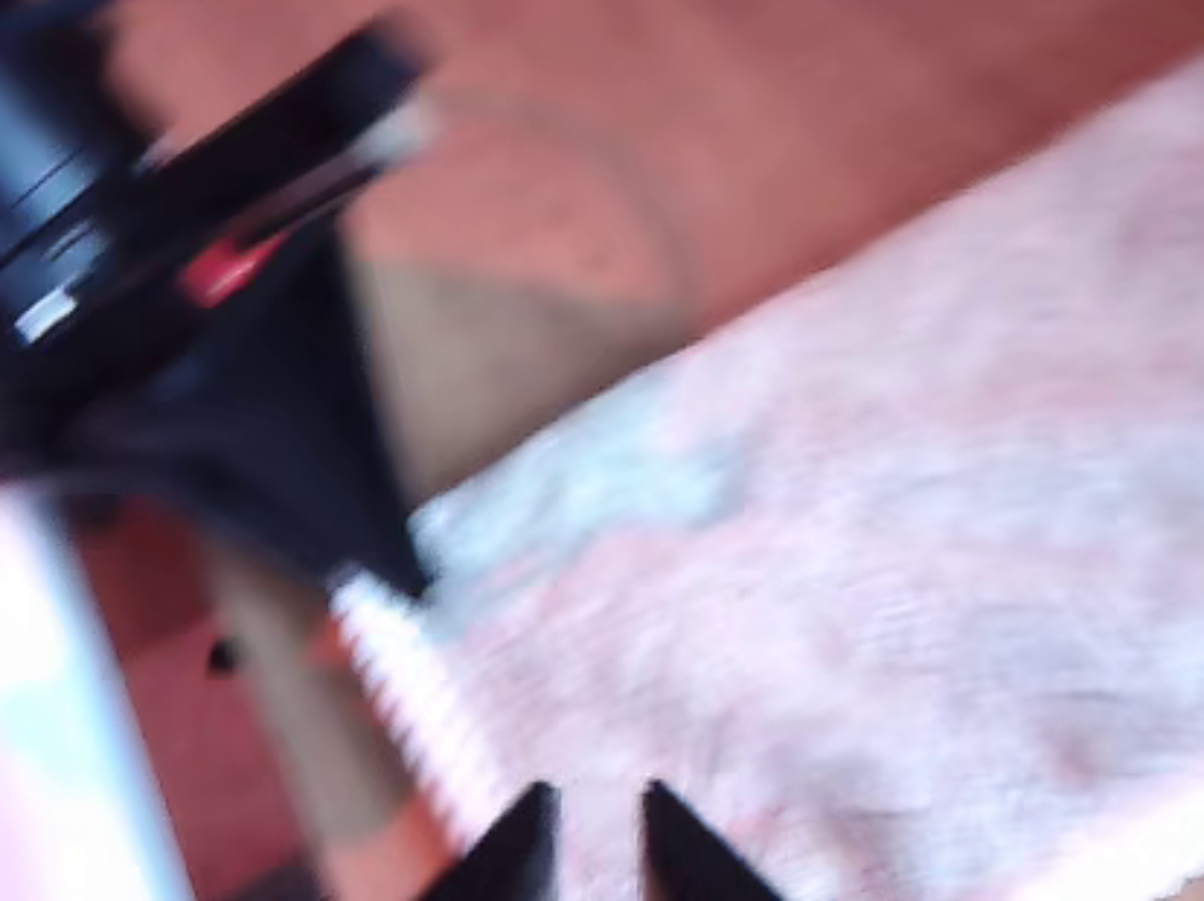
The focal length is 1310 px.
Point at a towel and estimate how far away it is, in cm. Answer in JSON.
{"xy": [1025, 425], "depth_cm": 25.1}
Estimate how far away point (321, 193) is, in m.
0.19
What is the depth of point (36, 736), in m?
0.28
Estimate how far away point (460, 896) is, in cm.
10.3
